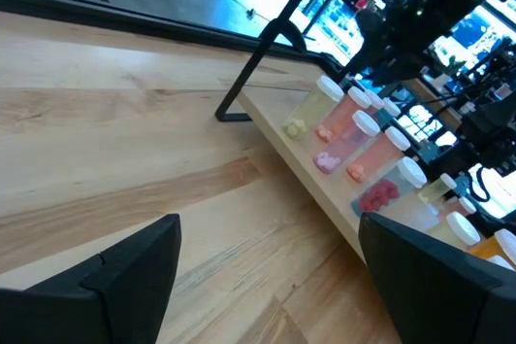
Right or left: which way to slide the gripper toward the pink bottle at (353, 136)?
Confirmed: right.

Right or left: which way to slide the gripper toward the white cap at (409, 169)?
Confirmed: right.

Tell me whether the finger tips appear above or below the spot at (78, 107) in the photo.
The finger tips appear below the spot at (78, 107) in the photo.

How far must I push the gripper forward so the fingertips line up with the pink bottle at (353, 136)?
6.9 in more.

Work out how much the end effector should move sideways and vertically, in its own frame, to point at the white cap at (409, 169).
It's 4.9 in to the right and 1.1 in down in the gripper's frame.

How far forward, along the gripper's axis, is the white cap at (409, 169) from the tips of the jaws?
Approx. 5.6 in.

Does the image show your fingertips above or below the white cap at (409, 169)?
In the image, the fingertips are below the white cap at (409, 169).

